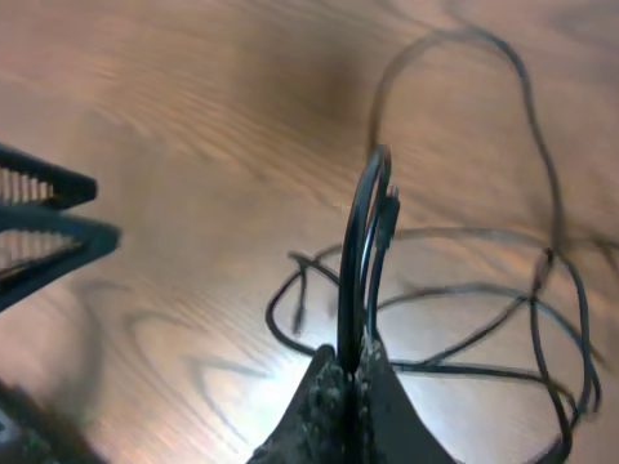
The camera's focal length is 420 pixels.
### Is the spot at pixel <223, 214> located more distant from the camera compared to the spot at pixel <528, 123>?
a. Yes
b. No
a

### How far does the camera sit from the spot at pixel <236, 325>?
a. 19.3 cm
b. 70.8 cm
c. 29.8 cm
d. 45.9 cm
d

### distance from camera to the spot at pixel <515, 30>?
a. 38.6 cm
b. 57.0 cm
a

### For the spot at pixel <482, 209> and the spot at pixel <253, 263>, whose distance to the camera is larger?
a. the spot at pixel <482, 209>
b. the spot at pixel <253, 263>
b

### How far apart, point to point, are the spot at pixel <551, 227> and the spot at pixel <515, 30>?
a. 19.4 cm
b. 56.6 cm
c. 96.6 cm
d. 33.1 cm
a

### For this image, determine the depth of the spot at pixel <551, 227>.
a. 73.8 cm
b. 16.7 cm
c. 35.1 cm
c

